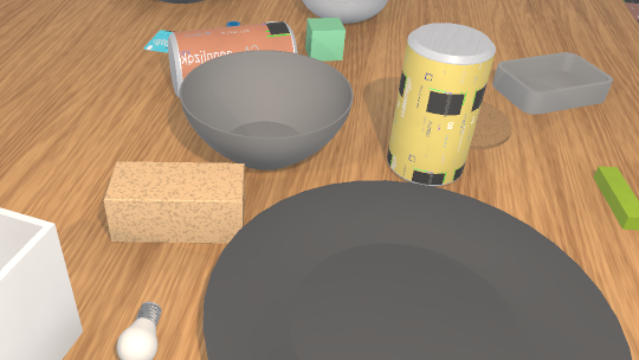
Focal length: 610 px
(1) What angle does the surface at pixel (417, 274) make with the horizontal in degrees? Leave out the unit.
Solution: 0
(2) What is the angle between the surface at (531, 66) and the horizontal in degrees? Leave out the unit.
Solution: 90
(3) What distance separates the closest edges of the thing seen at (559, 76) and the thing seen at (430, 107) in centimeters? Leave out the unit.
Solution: 11.9
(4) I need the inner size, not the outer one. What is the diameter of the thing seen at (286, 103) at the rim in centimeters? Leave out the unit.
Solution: 14.5
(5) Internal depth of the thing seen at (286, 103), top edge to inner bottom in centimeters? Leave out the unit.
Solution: 5.7
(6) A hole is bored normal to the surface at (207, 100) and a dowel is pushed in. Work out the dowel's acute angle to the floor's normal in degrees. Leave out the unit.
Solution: 57
